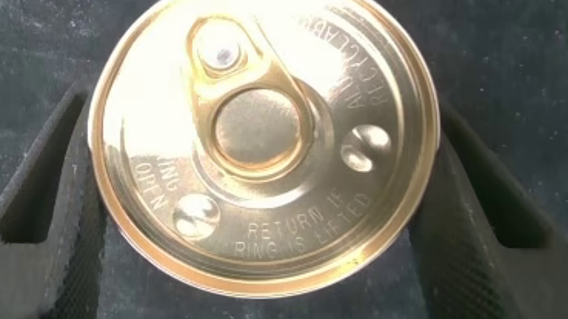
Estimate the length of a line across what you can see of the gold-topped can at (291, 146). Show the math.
True span ≈ 6.8 cm
Endpoints: (110, 56), (415, 208)
Span in pixels = √((415 − 110)² + (208 − 56)²) = 341 px
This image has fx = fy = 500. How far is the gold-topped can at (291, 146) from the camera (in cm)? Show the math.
Distance from the camera = focal length × true span / span in pixels = 500 × 6.8 / 341 = 10.0 cm
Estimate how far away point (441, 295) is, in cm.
9.7
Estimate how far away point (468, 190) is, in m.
0.093
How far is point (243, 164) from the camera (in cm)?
9.9
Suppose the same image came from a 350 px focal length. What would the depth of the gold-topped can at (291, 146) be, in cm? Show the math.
Distance from the camera = focal length × true span / span in pixels = 350 × 6.8 / 341 = 7.0 cm
